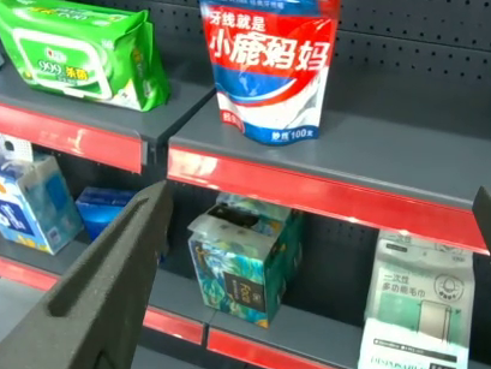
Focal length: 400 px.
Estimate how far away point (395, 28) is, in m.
0.556
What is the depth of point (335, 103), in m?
0.519
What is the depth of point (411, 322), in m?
0.643
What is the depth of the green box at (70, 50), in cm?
45.0
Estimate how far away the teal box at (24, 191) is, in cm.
68.8
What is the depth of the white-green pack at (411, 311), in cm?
64.6
